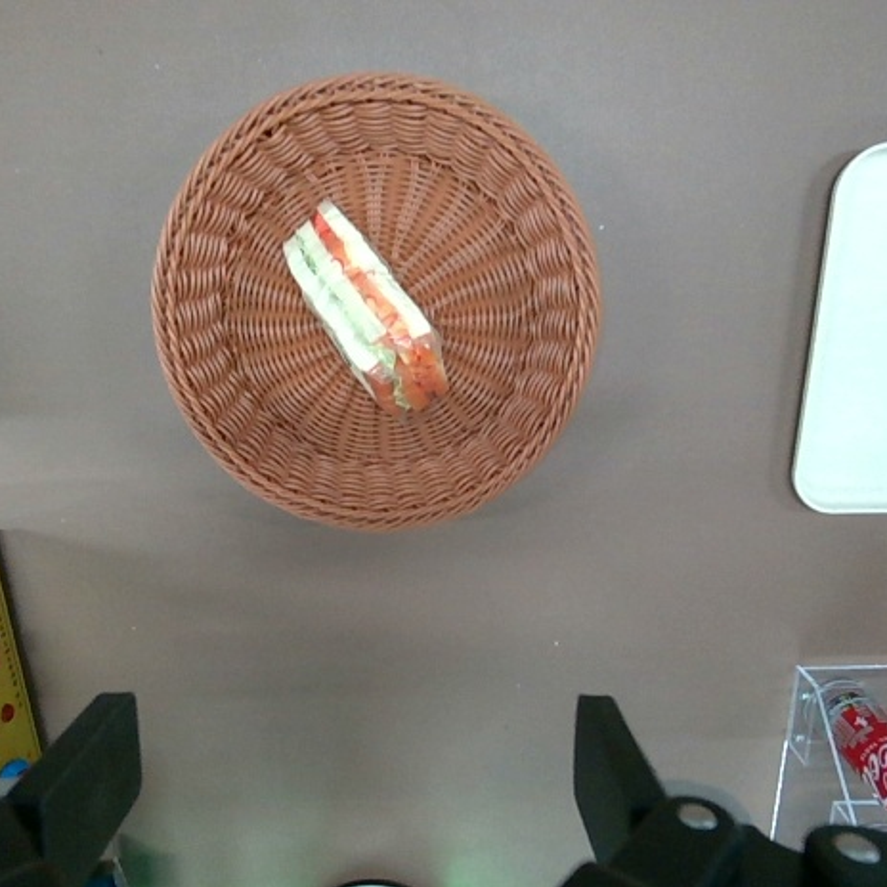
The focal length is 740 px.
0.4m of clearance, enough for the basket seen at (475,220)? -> Yes.
